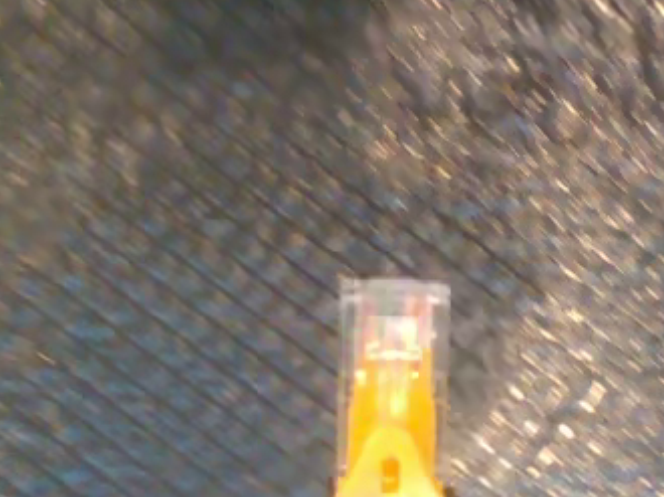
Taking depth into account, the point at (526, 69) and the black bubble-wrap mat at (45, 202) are one hundred forty-two millimetres apart.
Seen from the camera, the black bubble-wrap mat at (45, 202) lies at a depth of three hundred fifty-eight millimetres.
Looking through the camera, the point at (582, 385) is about three hundred fifty millimetres away.
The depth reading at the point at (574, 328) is three hundred forty-nine millimetres.
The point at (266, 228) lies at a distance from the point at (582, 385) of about one hundred two millimetres.
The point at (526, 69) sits three hundred forty-four millimetres from the camera.
